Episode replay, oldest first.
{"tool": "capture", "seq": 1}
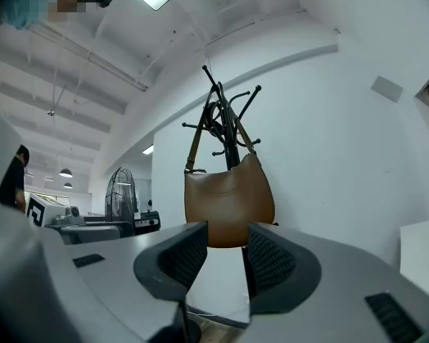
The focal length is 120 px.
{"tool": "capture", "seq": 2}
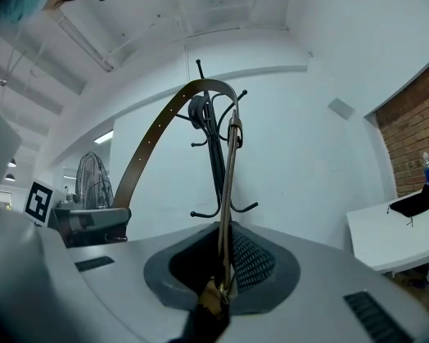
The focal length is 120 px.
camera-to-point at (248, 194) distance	85 cm.
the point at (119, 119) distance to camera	123 cm.
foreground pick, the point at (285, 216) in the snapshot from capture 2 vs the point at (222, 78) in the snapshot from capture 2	The point at (285, 216) in the snapshot from capture 2.
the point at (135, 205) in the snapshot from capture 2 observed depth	103 cm.
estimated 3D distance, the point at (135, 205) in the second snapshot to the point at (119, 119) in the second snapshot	104 cm.
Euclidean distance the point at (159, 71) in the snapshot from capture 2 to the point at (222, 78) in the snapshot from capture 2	84 cm.
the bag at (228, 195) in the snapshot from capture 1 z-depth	34 cm.
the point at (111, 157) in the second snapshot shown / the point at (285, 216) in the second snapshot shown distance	176 cm.
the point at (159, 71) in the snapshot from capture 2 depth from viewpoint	116 cm.
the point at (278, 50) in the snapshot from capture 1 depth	73 cm.
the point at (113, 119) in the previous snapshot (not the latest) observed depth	287 cm.
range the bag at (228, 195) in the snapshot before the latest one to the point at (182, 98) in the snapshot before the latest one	140 cm.
